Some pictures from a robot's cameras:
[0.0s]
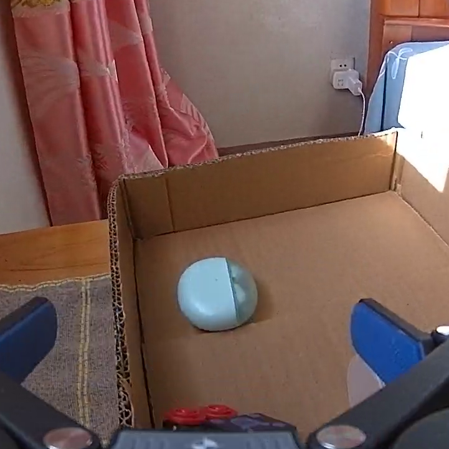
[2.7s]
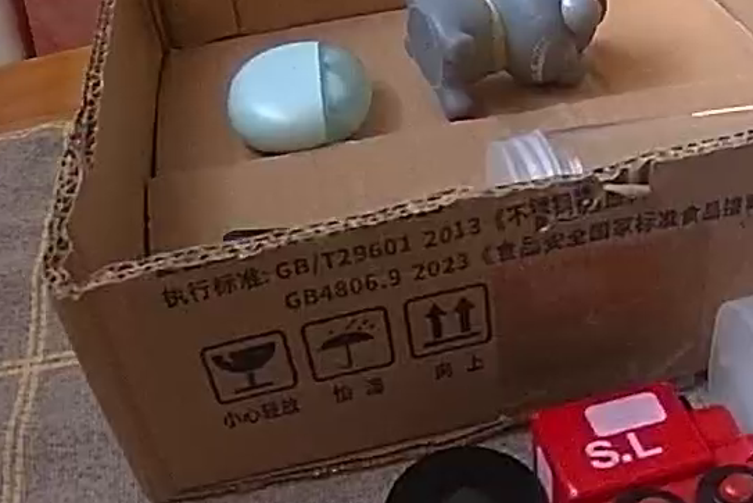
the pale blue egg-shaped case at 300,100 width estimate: 5.1 cm
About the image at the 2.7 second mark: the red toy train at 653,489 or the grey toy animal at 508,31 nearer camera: the red toy train
